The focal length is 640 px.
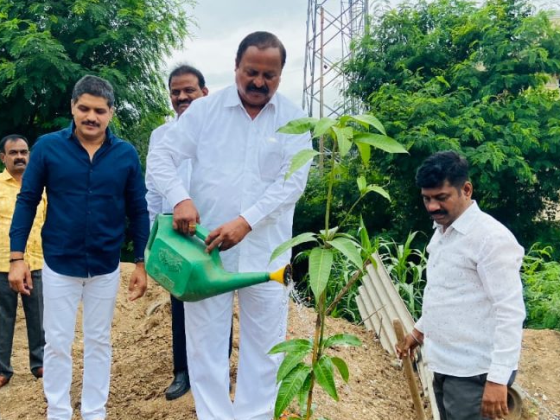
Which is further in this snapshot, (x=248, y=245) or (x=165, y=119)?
(x=165, y=119)

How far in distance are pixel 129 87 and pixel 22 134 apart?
1.54 meters

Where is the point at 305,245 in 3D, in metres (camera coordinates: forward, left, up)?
(9.11, -0.35, -0.50)

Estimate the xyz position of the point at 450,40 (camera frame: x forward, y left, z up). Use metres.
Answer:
(9.28, -2.32, 2.32)

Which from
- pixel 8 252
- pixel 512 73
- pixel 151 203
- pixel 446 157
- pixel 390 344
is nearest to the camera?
pixel 446 157

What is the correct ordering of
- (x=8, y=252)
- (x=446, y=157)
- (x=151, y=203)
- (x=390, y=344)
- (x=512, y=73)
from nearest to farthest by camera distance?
(x=446, y=157) → (x=151, y=203) → (x=8, y=252) → (x=390, y=344) → (x=512, y=73)

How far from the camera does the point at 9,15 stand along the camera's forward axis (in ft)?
26.0

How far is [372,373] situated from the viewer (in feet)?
15.8

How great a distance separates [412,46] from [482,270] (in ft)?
24.0

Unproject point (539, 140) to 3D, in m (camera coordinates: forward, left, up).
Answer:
(8.41, -3.21, 0.85)

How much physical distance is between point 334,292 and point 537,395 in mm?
2520

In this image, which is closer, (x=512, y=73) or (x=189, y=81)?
(x=189, y=81)

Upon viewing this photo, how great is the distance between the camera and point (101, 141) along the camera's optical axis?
3.12 metres

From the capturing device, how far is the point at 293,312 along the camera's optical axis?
18.7 feet

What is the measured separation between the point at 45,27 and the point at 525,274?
6278 millimetres

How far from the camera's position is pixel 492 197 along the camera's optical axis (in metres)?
8.59

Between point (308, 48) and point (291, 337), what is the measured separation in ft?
30.2

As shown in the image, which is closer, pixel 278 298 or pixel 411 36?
pixel 278 298

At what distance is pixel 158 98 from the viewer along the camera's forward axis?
9.30 metres

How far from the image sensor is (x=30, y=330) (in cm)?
441

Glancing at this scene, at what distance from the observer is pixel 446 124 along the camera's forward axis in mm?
8065

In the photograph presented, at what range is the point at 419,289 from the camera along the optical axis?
247 inches

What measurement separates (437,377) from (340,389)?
67.5 inches
